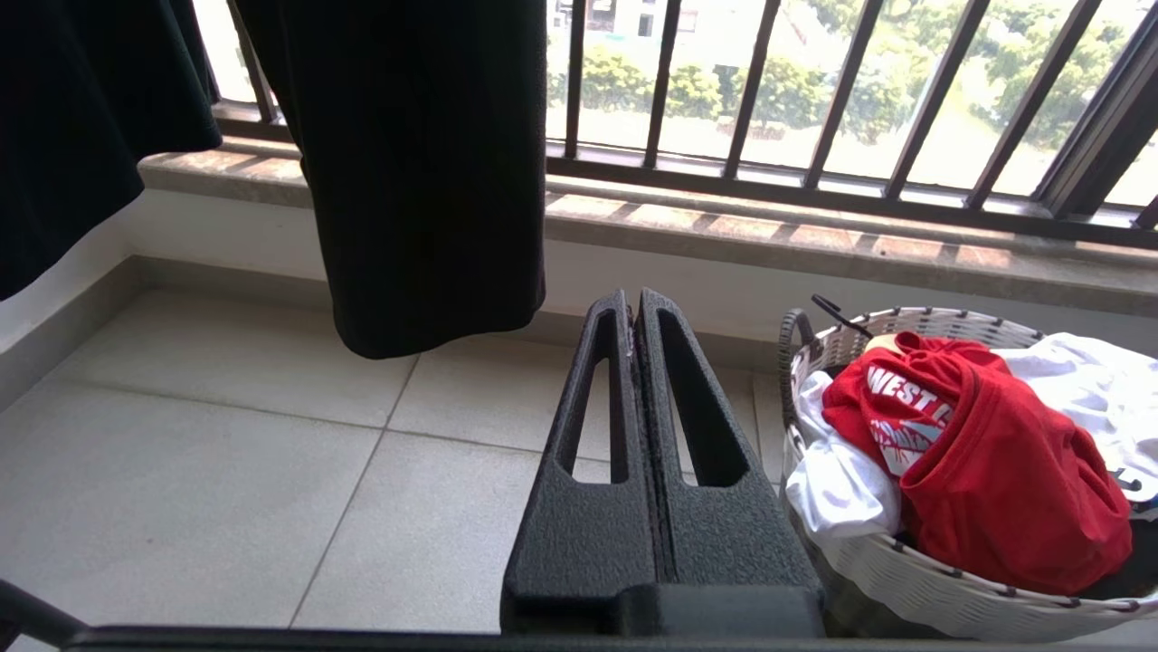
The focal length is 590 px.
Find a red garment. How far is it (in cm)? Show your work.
Pixel: (1015, 512)
Opposite edges: (905, 524), (1058, 413)
Span in pixels = sqrt((1058 - 905)^2 + (524 - 413)^2) = 189 px
True span ≈ 15.4 cm
Distance from the camera = focal length * true span / span in pixels = 590 * 15.4 / 189 = 48.1 cm
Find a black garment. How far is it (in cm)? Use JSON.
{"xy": [408, 80], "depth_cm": 28.1}
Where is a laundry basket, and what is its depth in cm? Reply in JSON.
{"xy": [898, 594], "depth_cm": 51.6}
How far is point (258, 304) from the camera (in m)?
1.091
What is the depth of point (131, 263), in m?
1.065
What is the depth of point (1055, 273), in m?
0.864
